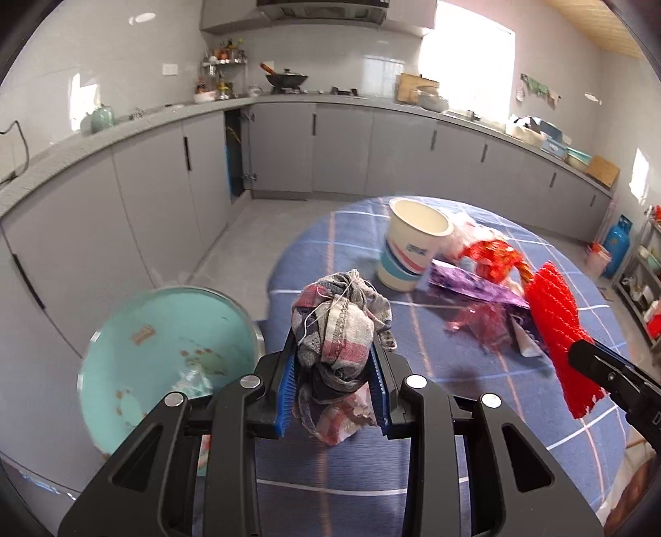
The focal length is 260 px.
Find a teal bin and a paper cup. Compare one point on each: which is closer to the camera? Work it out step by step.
Teal bin: at (165, 355), depth: about 30.0 cm
Paper cup: at (413, 244), depth: about 23.4 cm
Compare the depths: 23.4 < 30.0
Answer: paper cup
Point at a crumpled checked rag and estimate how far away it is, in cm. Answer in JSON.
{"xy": [340, 326], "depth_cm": 9.4}
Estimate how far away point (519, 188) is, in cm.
162.3
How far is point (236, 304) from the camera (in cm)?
25.7
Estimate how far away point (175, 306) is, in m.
0.279
